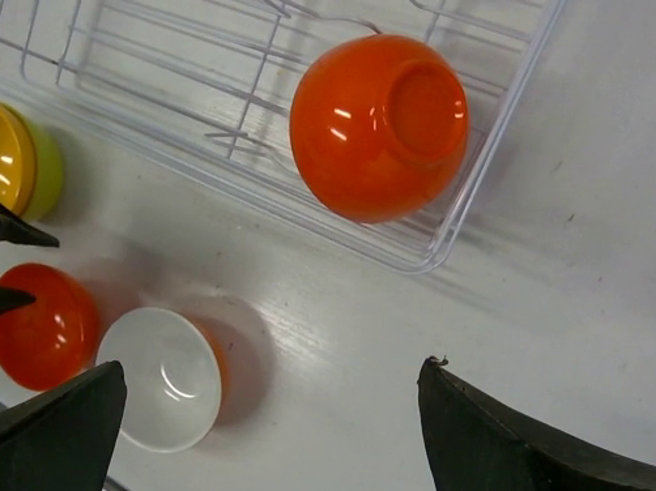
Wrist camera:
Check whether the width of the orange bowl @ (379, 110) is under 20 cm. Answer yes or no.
yes
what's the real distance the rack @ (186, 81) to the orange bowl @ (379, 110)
22.9 cm
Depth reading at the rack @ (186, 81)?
43.0 cm
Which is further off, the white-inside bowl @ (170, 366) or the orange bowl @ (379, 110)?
the white-inside bowl
